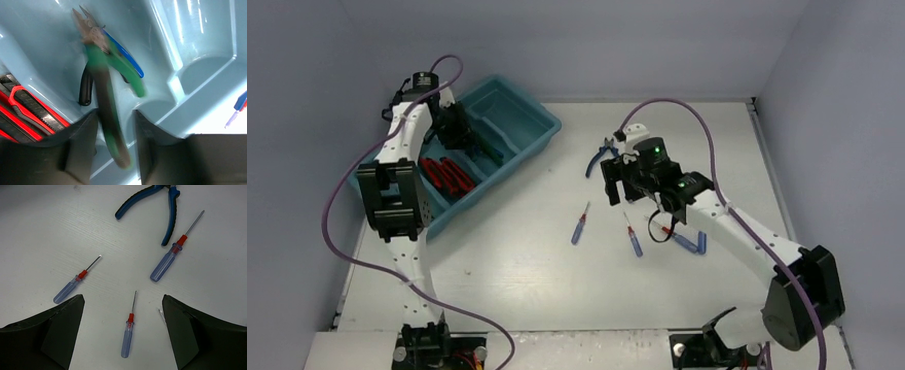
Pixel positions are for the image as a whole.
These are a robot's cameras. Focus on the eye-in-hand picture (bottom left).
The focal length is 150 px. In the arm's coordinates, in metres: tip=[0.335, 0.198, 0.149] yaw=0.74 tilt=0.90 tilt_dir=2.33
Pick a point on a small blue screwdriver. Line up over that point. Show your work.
Small blue screwdriver: at (128, 329)
Going straight down, the gripper lands at: (125, 291)
Offset right in the picture ≈ 0.004 m
Offset up in the picture ≈ -0.071 m
Picture right, in the arm's axes = (cos(yaw), sin(yaw)) = (cos(0.74), sin(0.74)) = (0.738, 0.674)
Picture up, in the arm's axes = (-sin(yaw), cos(yaw)) = (-0.674, 0.738)
Move = offset right × picture right + offset up × picture up = 0.004 × (0.738, 0.674) + (-0.071) × (-0.674, 0.738) = (0.051, -0.050) m
New position = tip + move = (0.335, 0.198) + (0.051, -0.050) = (0.386, 0.148) m
Length of the move = √(0.051² + (-0.050)²) = 0.071 m
Lined up before the move (within 0.02 m)? 0.071 ≥ 0.02, so no
